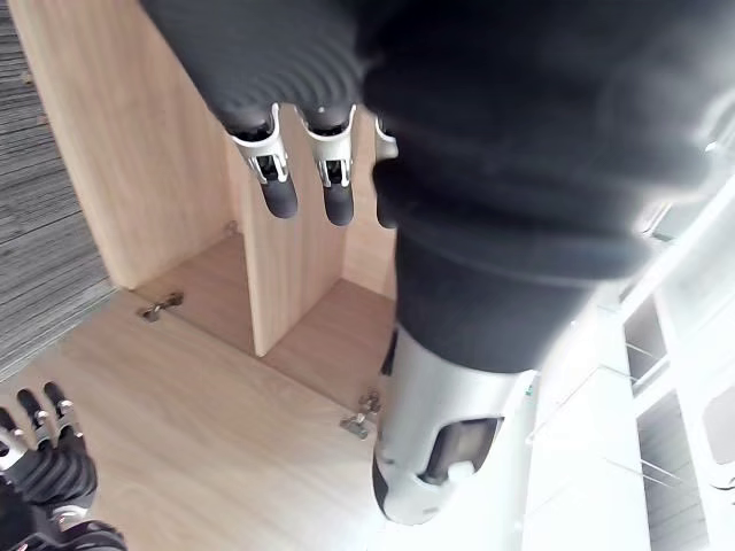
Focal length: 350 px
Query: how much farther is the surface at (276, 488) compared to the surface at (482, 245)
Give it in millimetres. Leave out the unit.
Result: 530
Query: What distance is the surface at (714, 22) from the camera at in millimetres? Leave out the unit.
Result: 49
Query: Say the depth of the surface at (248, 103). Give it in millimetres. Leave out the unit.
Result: 103
